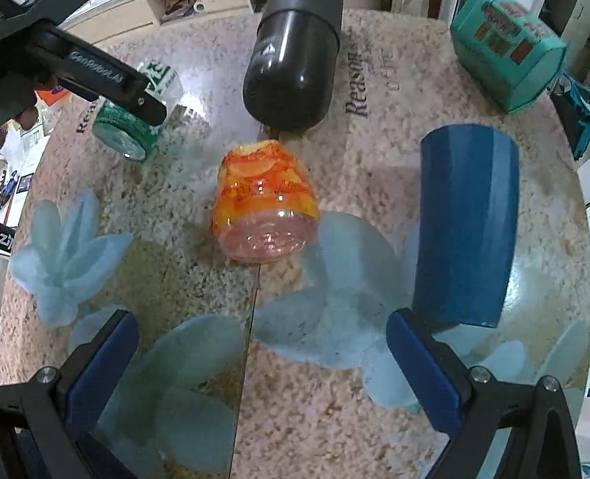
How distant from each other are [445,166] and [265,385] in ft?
0.592

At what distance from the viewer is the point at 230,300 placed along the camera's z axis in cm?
20.3

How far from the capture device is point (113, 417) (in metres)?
0.182

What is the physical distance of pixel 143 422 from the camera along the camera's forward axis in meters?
0.181

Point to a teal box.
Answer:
(507,48)

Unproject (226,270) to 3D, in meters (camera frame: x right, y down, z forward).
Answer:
(-0.049, 0.023, 0.210)

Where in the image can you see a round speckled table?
(334, 404)

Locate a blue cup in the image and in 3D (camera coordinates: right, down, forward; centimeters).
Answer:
(466,226), at (9.4, -0.6, 14.2)

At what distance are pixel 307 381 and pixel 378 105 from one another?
22.9 centimetres

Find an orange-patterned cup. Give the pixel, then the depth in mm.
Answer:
[264, 201], 151 mm

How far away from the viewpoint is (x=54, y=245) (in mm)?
231

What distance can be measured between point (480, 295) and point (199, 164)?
22.9cm

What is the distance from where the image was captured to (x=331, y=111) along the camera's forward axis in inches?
9.36

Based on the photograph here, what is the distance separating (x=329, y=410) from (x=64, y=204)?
0.317m

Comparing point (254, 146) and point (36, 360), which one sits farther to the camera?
point (36, 360)

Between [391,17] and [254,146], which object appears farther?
[391,17]

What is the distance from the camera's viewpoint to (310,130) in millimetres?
234

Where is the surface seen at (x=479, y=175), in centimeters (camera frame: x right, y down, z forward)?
(10.5, -3.4, 14.0)

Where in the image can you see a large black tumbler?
(295,48)

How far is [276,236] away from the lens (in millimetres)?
172

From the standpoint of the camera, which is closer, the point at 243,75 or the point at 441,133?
the point at 441,133

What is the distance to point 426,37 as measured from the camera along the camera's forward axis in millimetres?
258
